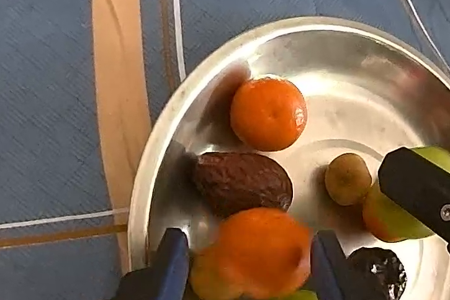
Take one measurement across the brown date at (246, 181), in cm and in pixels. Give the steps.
Actual span ~ 4.0 cm
Endpoints: (195, 186), (288, 177)
Span in pixels = sqrt((288 - 195)**2 + (186 - 177)**2) = 93 px
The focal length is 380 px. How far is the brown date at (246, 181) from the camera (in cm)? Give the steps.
Depth = focal length * actual span / span in pixels = 380 * 4.0 / 93 = 16.3 cm
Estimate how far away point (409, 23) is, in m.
0.271
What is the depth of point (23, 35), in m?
0.163
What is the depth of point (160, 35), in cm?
18.9
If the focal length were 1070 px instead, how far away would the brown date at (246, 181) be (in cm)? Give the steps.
Depth = focal length * actual span / span in pixels = 1070 * 4.0 / 93 = 46.0 cm
